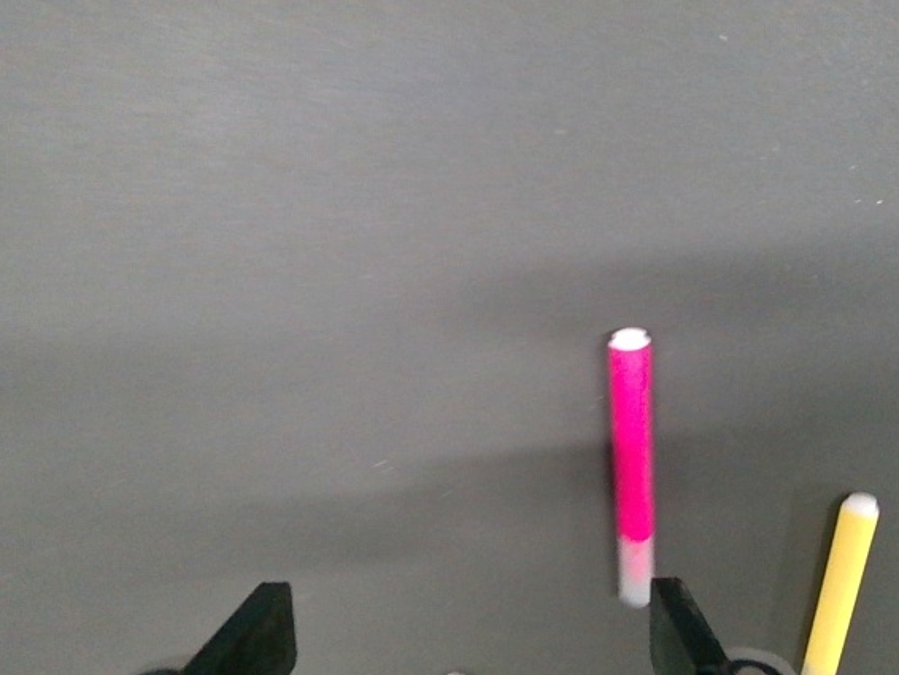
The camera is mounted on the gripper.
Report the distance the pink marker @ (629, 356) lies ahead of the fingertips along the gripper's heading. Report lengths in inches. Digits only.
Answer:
3.6
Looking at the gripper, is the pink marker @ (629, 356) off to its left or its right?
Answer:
right
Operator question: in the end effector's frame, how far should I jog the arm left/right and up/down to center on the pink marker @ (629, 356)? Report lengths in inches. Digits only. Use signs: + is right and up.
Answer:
[2.3, 2.6]
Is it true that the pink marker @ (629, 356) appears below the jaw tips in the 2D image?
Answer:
no
